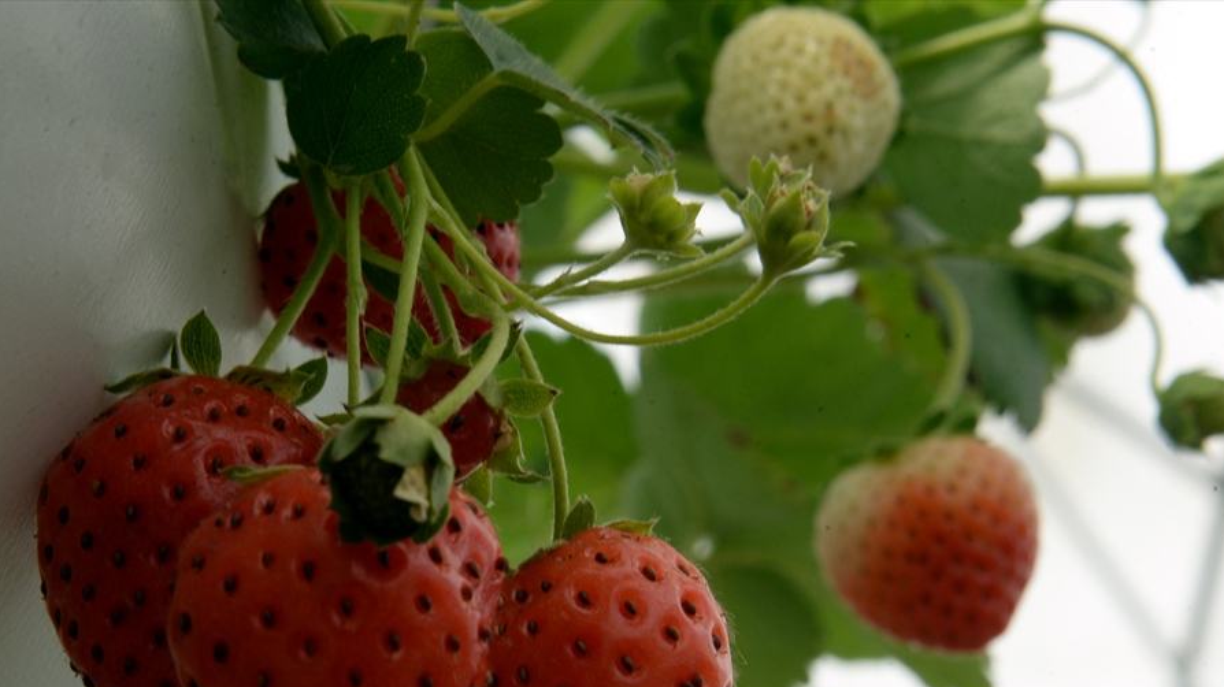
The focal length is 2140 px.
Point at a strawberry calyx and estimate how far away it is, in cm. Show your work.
Pixel: (210, 364)
Edge pixels: (103, 385), (325, 378)
Apparent span = √((325 - 103)² + (385 - 378)²) = 222 px
Actual span ≈ 2.6 cm
Distance from the camera = focal length × actual span / apparent span = 2140 × 2.6 / 222 = 25.1 cm
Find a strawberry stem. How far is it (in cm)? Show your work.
Pixel: (593, 334)
Edge pixels: (436, 219), (734, 318)
Apparent span = √((734 - 436)² + (318 - 219)²) = 314 px
Actual span ≈ 3.5 cm
Distance from the camera = focal length × actual span / apparent span = 2140 × 3.5 / 314 = 23.9 cm
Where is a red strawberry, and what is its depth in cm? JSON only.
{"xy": [144, 531], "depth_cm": 22.7}
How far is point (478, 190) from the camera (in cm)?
26.6
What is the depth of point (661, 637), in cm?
23.2
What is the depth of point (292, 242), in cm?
26.7
